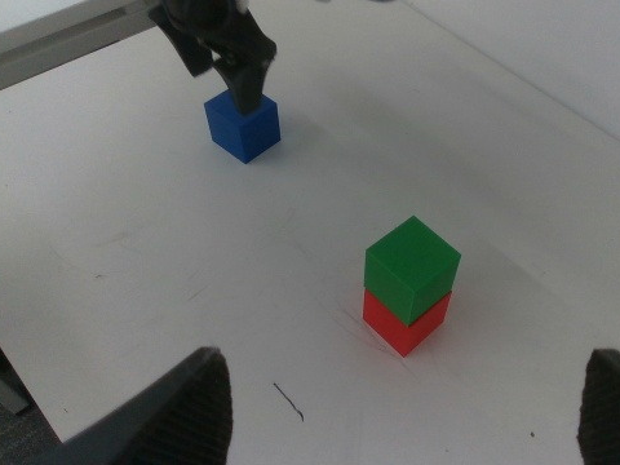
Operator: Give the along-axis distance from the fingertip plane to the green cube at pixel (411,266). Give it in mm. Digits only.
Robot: 277
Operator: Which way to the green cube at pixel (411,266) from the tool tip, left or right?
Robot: right
